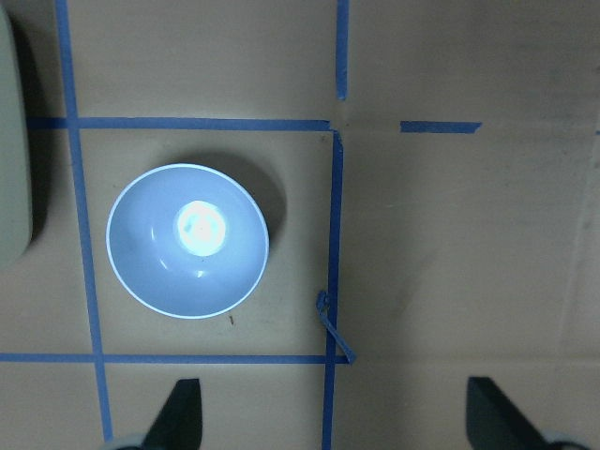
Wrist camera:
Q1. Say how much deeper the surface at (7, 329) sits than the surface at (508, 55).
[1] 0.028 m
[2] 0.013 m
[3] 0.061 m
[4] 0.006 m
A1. 3

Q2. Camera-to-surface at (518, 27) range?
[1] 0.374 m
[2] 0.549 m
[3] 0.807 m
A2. 1

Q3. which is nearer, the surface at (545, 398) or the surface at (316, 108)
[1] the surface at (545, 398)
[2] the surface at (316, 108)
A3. 2

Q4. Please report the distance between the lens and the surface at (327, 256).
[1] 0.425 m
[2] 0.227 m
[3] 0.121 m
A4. 1

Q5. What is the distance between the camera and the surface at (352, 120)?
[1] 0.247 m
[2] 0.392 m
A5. 2

